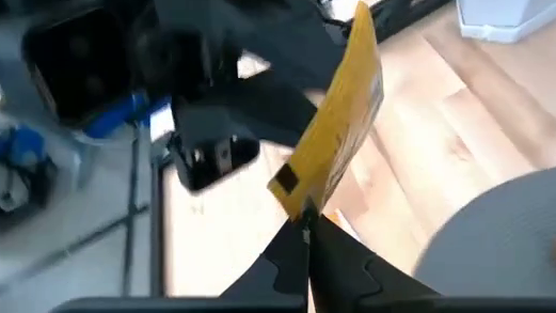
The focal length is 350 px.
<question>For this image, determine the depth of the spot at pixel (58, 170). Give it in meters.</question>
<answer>2.856 meters</answer>
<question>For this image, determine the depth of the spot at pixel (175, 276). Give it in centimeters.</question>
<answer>54.2 centimeters</answer>
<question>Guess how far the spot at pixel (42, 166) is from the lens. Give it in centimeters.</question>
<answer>285.2 centimeters</answer>
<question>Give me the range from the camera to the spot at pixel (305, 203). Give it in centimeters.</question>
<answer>9.8 centimeters</answer>
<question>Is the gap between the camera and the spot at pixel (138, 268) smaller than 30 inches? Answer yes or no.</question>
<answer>no</answer>
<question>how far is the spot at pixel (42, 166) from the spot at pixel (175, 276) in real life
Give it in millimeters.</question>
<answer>2934 millimeters</answer>
